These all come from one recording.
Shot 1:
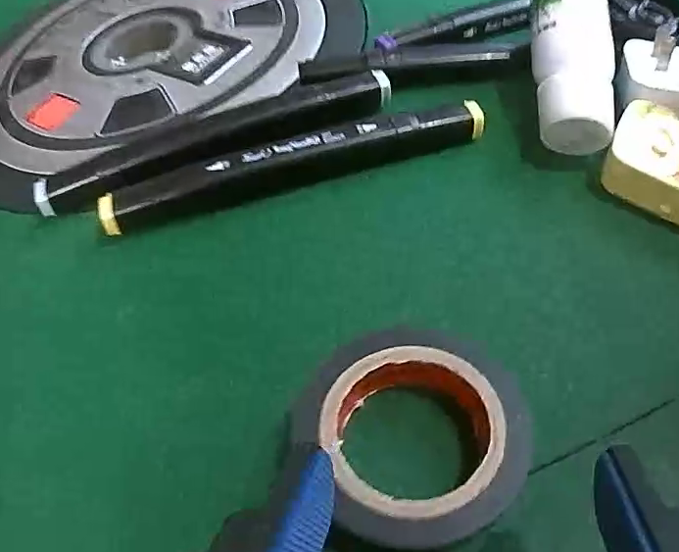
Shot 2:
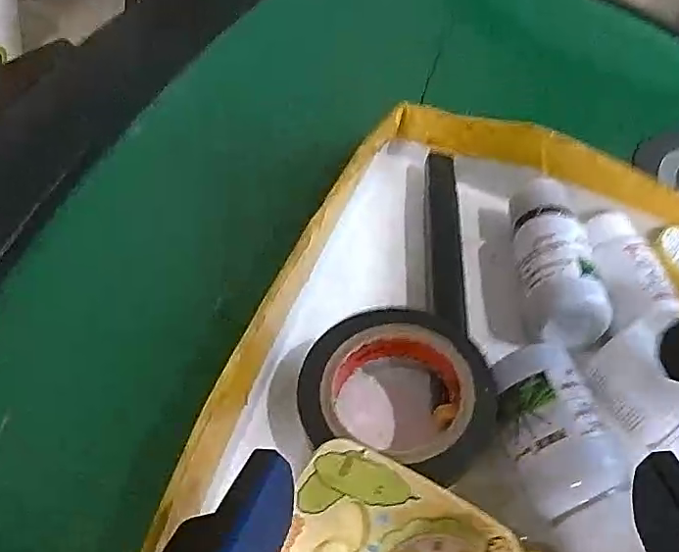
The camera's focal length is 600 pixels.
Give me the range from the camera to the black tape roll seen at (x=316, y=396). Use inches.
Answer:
7
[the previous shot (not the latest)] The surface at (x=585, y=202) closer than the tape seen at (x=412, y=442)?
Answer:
no
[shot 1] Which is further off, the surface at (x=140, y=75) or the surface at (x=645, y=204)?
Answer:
surface at (x=140, y=75)
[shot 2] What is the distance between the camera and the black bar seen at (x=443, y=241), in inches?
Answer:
9
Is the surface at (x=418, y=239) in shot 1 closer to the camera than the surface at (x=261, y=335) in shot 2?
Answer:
no
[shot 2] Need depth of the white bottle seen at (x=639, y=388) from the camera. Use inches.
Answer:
8
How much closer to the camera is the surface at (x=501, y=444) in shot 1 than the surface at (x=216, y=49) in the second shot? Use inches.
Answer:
7
